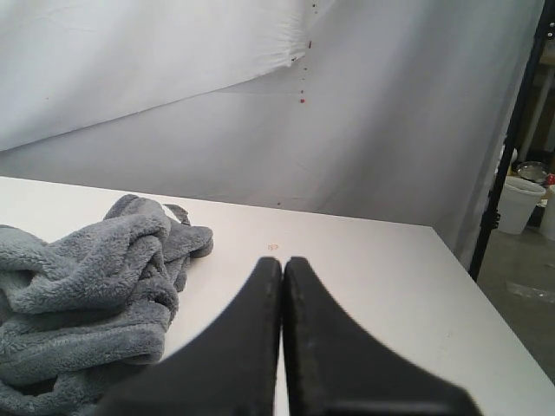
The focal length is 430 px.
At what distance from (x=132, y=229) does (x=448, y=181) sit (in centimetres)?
87.0

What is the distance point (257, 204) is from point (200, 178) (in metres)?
0.155

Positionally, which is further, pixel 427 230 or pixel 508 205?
pixel 508 205

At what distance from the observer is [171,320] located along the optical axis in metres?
0.391

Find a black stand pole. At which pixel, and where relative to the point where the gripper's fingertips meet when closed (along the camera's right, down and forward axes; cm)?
(512, 130), offset (51.2, -16.6, 82.1)

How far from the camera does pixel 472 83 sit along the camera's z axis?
0.968 metres

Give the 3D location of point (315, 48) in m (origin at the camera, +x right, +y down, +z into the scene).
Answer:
(0.086, -0.316, 0.952)

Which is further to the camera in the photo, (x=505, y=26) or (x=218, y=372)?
(x=505, y=26)

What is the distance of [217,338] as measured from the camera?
0.073 metres

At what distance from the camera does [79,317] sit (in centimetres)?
32.9

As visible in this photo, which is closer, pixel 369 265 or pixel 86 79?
pixel 369 265

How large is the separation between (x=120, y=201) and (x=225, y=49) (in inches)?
20.27

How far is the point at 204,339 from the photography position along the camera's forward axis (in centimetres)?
7.4

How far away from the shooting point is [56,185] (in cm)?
67.2

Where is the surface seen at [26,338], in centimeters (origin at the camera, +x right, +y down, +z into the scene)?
(-18.3, 10.8, 31.6)

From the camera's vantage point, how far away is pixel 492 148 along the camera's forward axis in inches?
40.26

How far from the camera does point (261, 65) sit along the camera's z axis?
0.952 m

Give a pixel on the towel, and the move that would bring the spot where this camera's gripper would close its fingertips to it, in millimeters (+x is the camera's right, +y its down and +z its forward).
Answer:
(87, 295), offset (-143, 45, 202)

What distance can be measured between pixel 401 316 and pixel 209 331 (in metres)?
0.460
